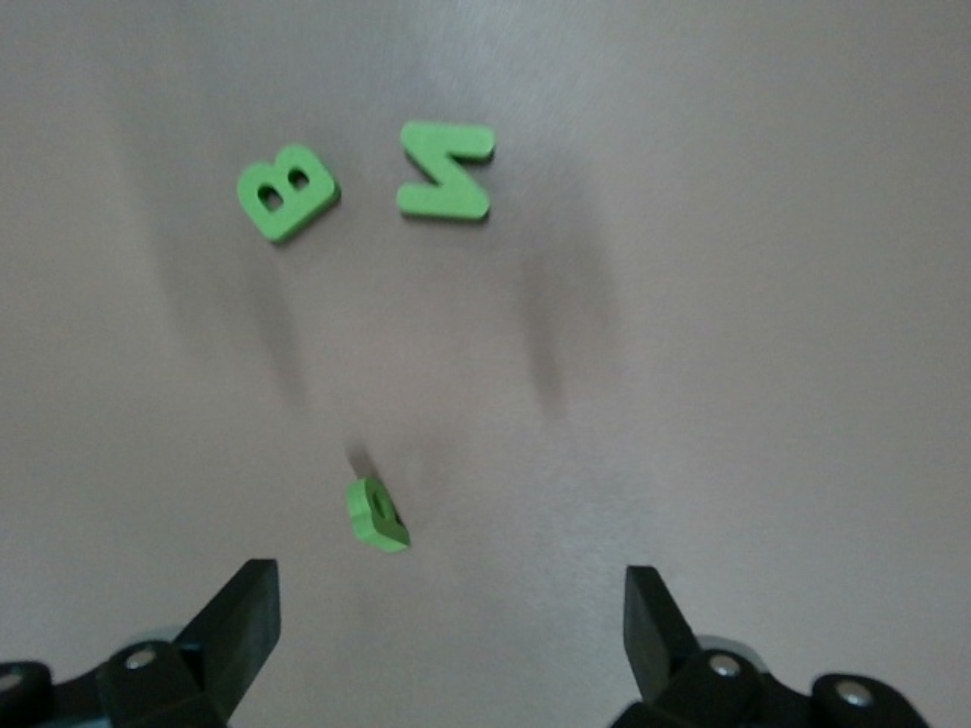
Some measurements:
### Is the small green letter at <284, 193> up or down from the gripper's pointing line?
up

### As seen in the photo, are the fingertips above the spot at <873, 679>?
Yes

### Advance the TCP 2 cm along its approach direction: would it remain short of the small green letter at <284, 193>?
Yes

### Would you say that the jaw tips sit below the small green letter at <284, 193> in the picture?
Yes

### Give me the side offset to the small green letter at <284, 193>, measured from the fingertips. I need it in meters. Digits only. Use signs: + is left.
0.061

